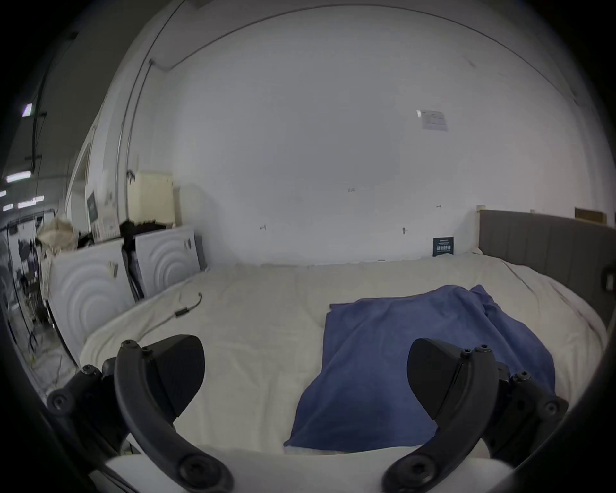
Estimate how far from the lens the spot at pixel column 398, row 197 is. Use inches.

42.1 inches

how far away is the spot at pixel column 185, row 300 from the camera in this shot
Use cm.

68.9 centimeters

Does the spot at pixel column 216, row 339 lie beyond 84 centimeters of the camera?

no

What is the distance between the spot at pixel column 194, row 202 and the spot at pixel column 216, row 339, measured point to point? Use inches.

54.4 inches

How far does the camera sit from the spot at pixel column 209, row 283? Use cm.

88.8 centimeters

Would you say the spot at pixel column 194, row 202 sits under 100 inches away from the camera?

yes

